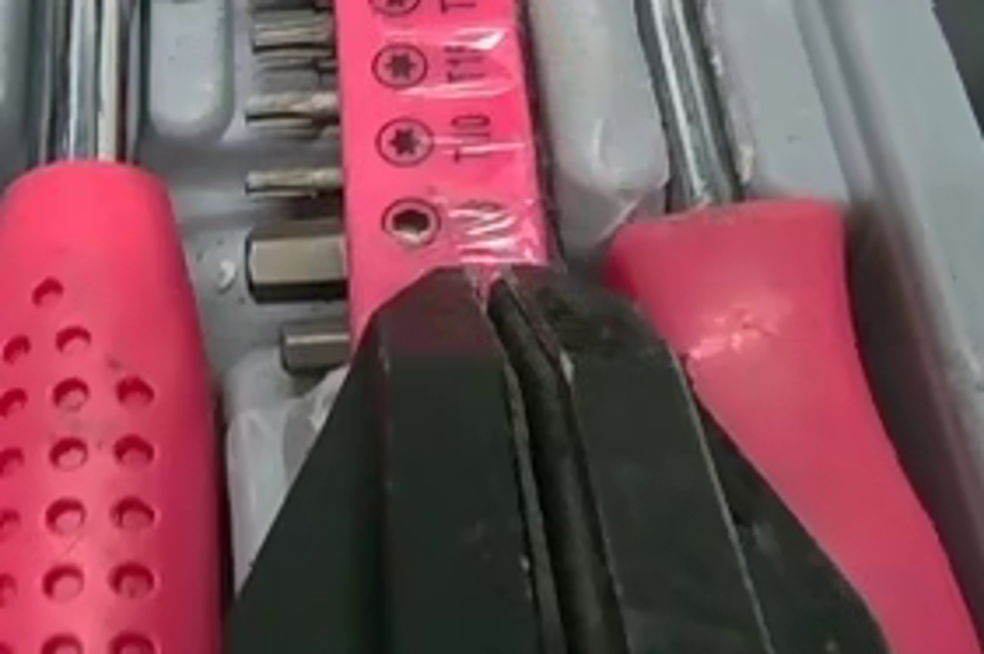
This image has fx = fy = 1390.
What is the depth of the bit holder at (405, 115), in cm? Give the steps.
Actual size ≈ 1.5 cm
Endpoints: (341, 123), (525, 102)
Size in the image = √((525 − 341)² + (123 − 102)²) = 185 px
Depth = focal length × actual size ÷ size in the image = 1390 × 1.5 ÷ 185 = 11.3 cm
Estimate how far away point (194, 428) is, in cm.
10.4
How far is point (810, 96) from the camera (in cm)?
11.7
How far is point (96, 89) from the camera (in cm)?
12.2
